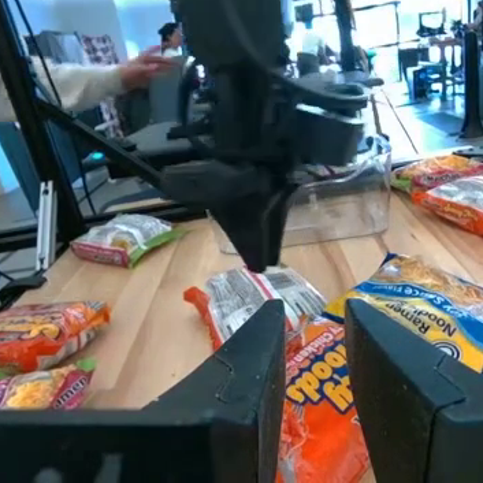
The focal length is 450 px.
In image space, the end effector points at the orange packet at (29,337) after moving down.
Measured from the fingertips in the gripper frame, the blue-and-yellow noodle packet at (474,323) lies 0.137 m to the right, 0.121 m down and 0.194 m forward.
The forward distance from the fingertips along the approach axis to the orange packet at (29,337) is 0.238 m.
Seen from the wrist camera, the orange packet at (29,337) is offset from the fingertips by 0.231 m to the left.
